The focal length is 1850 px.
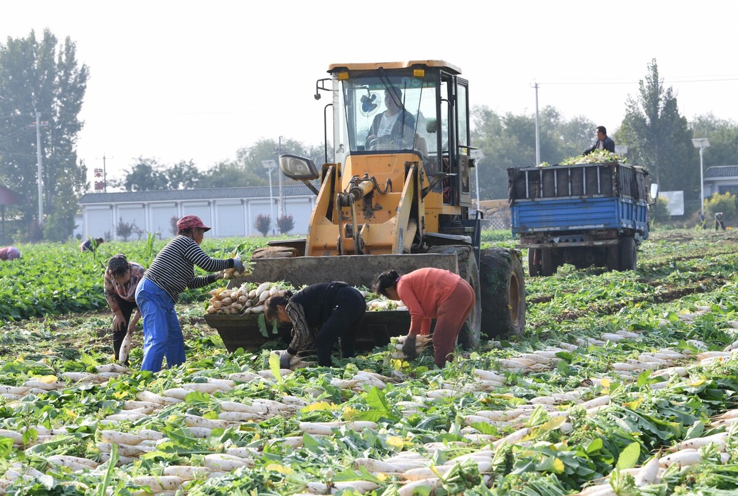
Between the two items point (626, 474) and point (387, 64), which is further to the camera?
point (387, 64)

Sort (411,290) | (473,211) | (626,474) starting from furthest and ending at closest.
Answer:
(473,211) → (411,290) → (626,474)

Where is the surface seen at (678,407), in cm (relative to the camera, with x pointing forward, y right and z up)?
(1152, 193, -99)

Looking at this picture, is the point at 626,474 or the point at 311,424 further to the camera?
the point at 311,424

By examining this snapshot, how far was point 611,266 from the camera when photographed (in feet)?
130

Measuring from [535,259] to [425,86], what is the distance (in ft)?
63.4

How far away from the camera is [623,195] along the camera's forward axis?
1516 inches

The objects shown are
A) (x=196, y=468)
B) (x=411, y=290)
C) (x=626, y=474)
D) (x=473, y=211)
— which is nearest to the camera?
(x=626, y=474)

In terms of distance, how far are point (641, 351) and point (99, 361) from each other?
246 inches

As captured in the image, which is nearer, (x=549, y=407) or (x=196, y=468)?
(x=196, y=468)

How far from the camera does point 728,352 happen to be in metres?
16.3

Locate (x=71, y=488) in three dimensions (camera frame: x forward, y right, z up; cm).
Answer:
(978, -157, -128)

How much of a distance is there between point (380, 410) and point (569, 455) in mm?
2822

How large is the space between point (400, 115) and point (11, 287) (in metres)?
15.5

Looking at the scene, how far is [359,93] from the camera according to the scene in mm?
22125

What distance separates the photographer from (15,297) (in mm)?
33344

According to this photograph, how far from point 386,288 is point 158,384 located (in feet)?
10.3

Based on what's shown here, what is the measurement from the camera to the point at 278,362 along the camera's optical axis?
14.9 metres

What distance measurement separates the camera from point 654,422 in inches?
429

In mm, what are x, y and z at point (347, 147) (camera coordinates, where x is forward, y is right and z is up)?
(21984, -252, 1193)

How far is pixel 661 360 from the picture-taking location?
1597cm

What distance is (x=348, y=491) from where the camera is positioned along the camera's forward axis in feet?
28.9

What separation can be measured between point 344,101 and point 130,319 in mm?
3877
